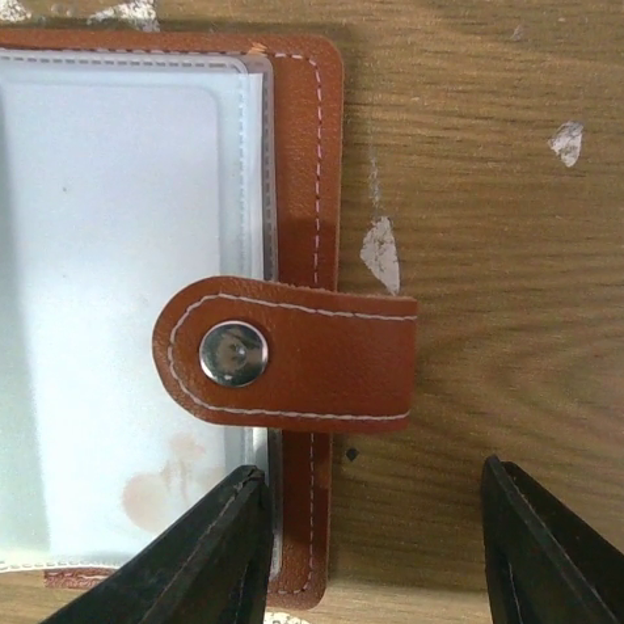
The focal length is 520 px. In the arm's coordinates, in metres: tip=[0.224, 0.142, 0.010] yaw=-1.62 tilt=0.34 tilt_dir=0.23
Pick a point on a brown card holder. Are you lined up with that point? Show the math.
Brown card holder: pixel (338, 374)
Spot straight below the gripper: (378, 485)
Error right in the image ≈ -0.003 m
Error up in the image ≈ 0.027 m
Image right, in the arm's axes = (cos(yaw), sin(yaw)) = (cos(-1.62), sin(-1.62)) = (-0.049, -0.999)
Image up, in the arm's axes = (-sin(yaw), cos(yaw)) = (0.999, -0.049)
Move = error right · image right + error up · image up = -0.003 · (-0.049, -0.999) + 0.027 · (0.999, -0.049) = (0.027, 0.002) m
Goal = tip + move = (0.224, 0.142) + (0.027, 0.002) = (0.251, 0.144) m
Length of the move = √(0.027² + 0.002²) = 0.027 m
Lined up (within 0.02 m)? 0.027 ≥ 0.02, so no
